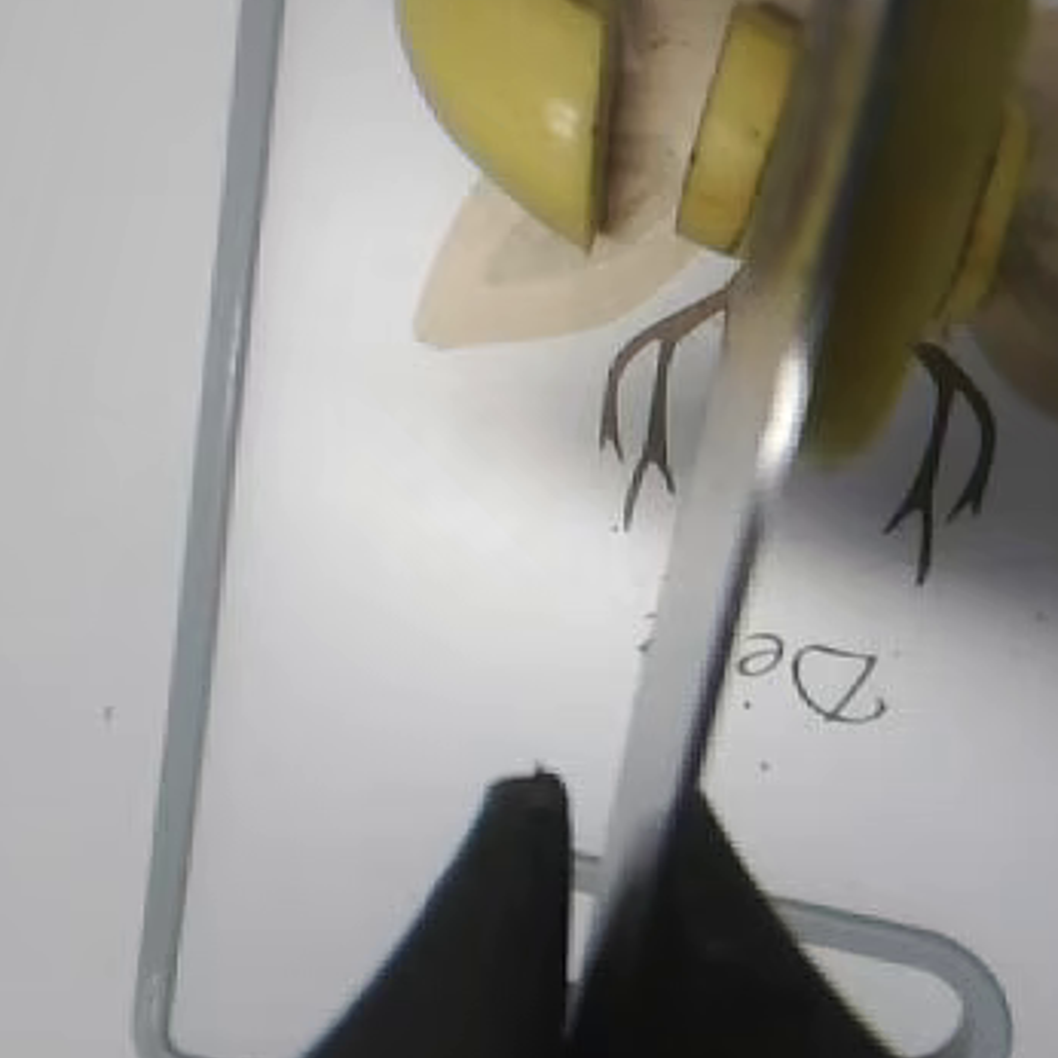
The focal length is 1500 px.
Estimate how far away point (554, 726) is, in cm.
27.9
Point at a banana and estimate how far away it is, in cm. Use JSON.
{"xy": [509, 16], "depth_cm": 22.7}
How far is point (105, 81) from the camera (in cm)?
27.2
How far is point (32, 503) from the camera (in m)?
0.290
